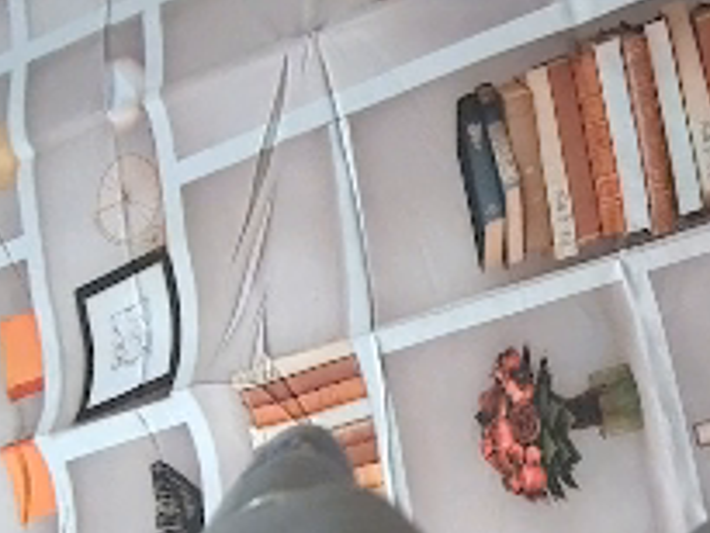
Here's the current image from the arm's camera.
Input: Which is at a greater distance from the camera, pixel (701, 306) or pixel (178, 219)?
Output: pixel (178, 219)
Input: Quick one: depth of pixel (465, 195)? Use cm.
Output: 54.2
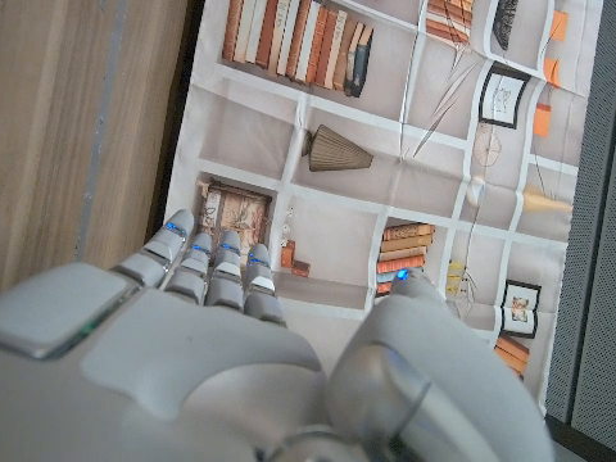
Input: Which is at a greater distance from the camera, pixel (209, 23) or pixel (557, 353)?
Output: pixel (557, 353)
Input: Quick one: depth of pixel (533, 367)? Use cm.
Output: 66.2
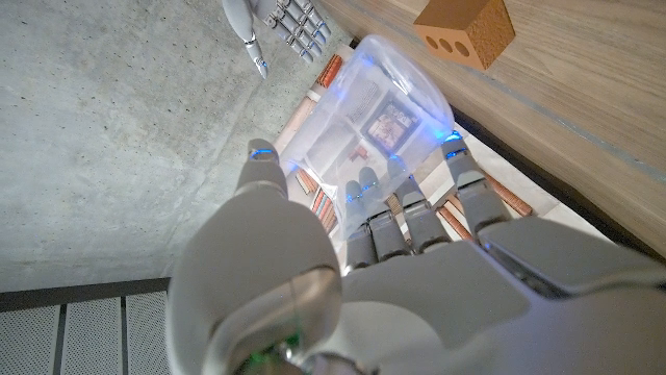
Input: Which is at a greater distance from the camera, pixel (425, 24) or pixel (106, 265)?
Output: pixel (106, 265)
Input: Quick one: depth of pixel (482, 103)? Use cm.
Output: 43.6
